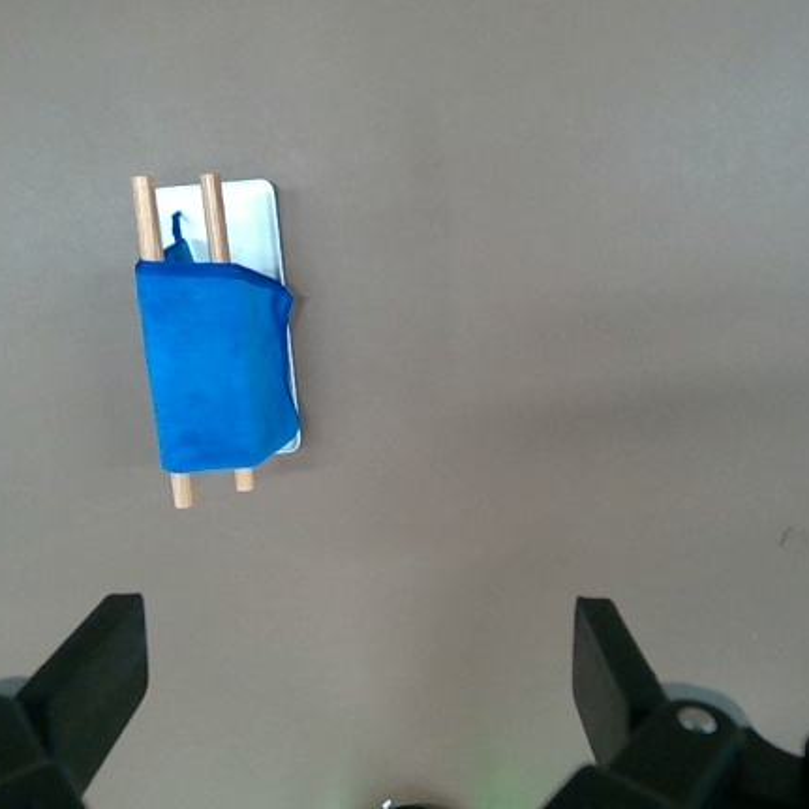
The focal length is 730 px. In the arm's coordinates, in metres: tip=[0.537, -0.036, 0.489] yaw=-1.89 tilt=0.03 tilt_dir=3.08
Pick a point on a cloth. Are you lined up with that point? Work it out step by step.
Cloth: at (214, 320)
Going straight down, the gripper lands at: (390, 369)
Gap right in the picture ≈ -0.124 m
Gap up in the picture ≈ 0.055 m
Picture right, in the arm's axes = (cos(yaw), sin(yaw)) = (cos(-1.89), sin(-1.89)) = (-0.314, -0.949)
Picture up, in the arm's axes = (-sin(yaw), cos(yaw)) = (0.949, -0.314)
Move = gap right × picture right + gap up × picture up = -0.124 × (-0.314, -0.949) + 0.055 × (0.949, -0.314) = (0.091, 0.100) m
Target = tip + move = (0.537, -0.036) + (0.091, 0.100) = (0.628, 0.064) m
Length of the move = √(0.091² + 0.100²) = 0.135 m
Lined up (within 0.02 m)? 0.135 ≥ 0.02, so no
